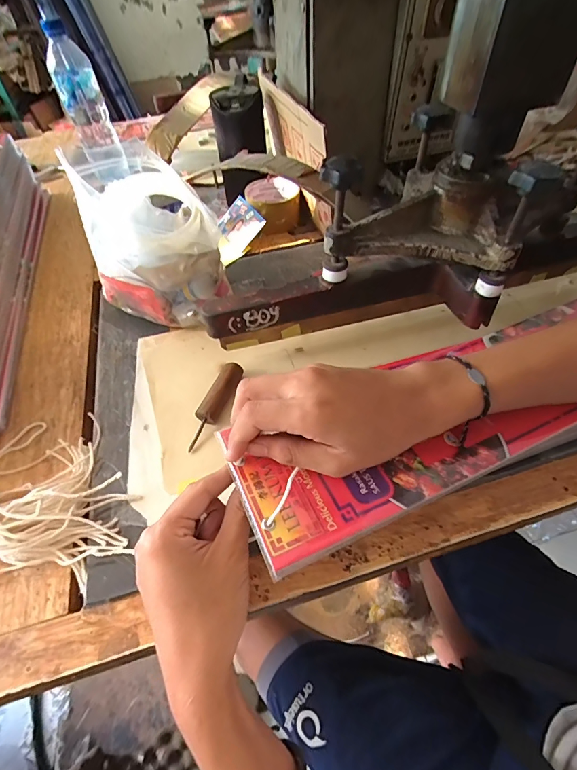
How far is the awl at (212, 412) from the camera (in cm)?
35.9
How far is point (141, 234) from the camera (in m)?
0.348
